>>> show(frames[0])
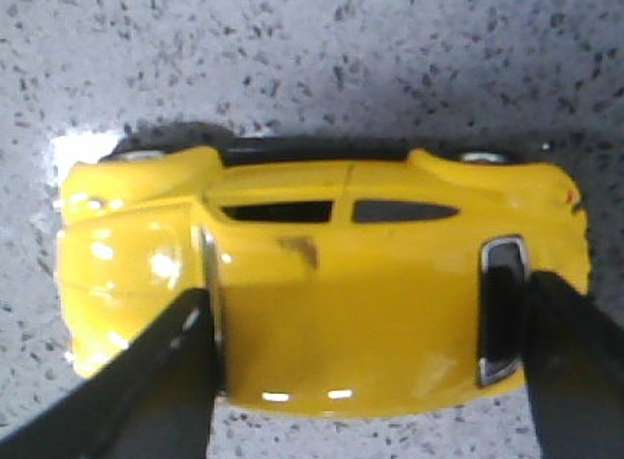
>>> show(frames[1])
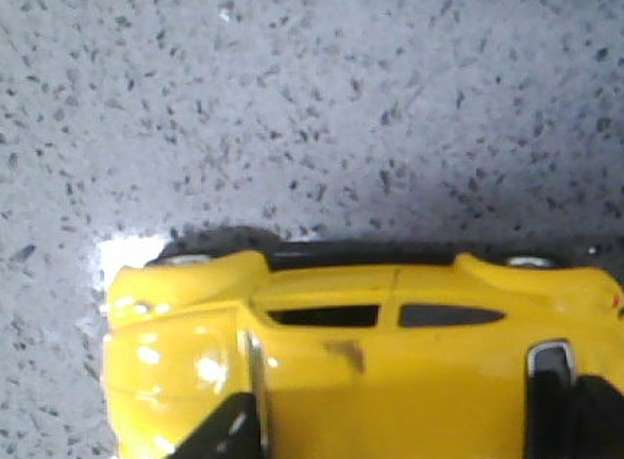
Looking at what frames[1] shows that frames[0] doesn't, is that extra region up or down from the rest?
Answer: up
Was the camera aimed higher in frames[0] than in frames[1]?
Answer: no
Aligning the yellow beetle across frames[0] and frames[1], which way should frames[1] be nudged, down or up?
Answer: up
